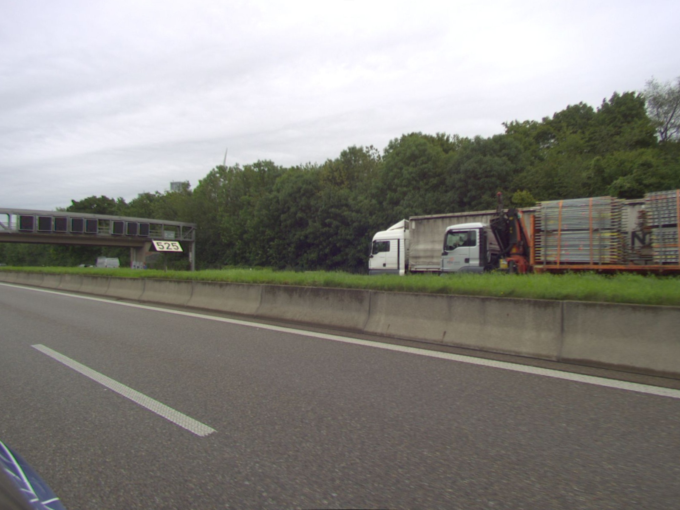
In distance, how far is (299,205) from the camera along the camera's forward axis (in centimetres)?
5401

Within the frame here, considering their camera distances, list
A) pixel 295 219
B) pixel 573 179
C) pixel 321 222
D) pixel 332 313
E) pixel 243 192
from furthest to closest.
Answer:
pixel 243 192 → pixel 295 219 → pixel 321 222 → pixel 573 179 → pixel 332 313

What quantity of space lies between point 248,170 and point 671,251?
208 ft

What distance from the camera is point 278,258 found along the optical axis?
59.0 metres

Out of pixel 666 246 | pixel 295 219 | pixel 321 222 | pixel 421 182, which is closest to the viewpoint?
pixel 666 246

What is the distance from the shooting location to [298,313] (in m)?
9.50

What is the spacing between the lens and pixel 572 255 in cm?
1385

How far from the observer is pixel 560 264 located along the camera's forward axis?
13677 millimetres

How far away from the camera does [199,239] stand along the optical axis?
228ft

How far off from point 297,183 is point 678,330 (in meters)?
52.3

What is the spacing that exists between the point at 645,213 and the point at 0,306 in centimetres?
2138

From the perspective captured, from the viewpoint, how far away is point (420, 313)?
7402 millimetres

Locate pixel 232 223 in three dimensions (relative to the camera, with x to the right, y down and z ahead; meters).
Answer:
(-17.11, -4.82, 68.14)

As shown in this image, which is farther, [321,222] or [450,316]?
[321,222]

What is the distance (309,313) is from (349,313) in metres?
1.16

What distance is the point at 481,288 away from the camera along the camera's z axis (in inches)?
276

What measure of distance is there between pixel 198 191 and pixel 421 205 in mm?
47545

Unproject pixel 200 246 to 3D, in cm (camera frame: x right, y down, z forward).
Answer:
(-2353, -137, 7228)

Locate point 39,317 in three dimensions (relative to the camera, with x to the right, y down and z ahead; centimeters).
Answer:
(-835, 170, 1205)

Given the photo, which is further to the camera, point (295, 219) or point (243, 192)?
point (243, 192)

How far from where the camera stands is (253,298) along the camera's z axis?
425 inches

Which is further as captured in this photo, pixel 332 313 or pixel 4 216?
pixel 4 216

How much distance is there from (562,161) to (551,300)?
3366 cm
